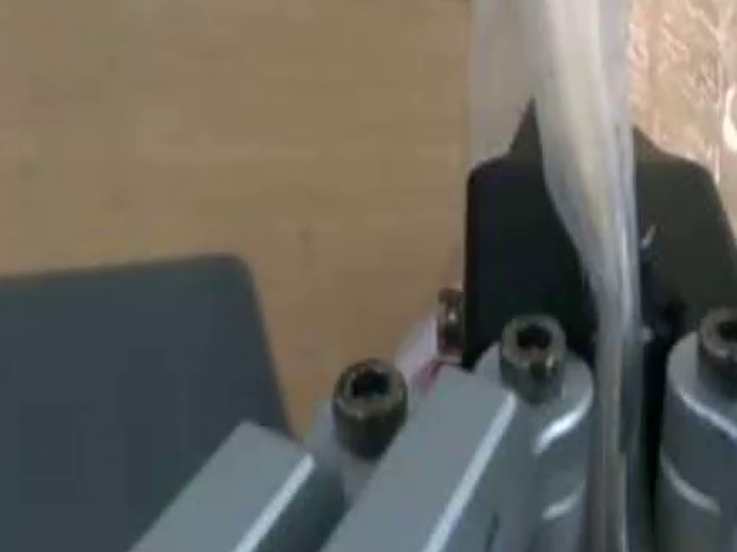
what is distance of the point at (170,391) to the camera Approx. 51.1 centimetres.
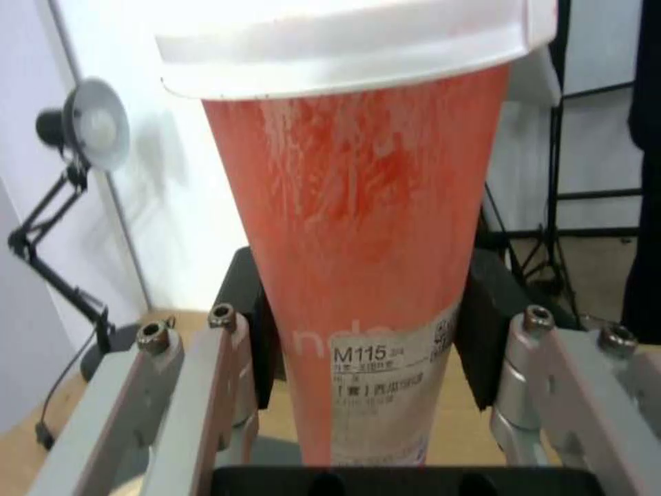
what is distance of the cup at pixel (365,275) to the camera Approx. 7.2 centimetres.
